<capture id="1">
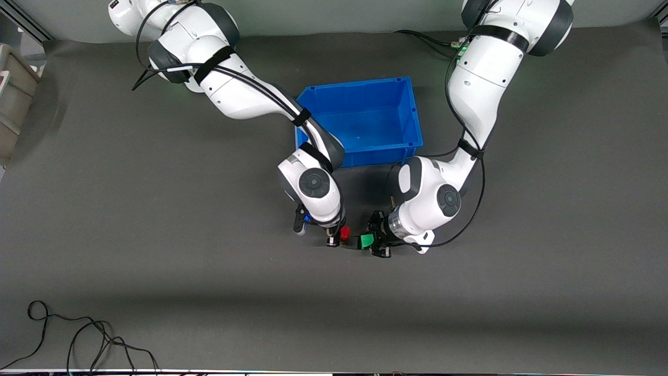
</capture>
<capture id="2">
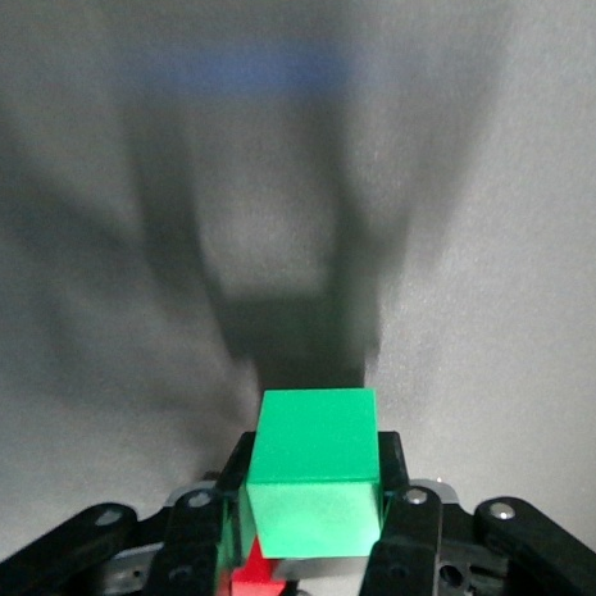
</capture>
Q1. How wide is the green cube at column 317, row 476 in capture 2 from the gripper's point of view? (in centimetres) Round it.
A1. The estimated width of the green cube at column 317, row 476 in capture 2 is 3 centimetres.

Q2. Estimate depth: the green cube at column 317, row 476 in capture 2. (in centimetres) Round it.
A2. Seen from the camera, the green cube at column 317, row 476 in capture 2 lies at a depth of 13 centimetres.

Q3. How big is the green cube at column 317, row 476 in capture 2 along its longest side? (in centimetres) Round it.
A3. A ruler laid along the green cube at column 317, row 476 in capture 2 would read about 5 centimetres.

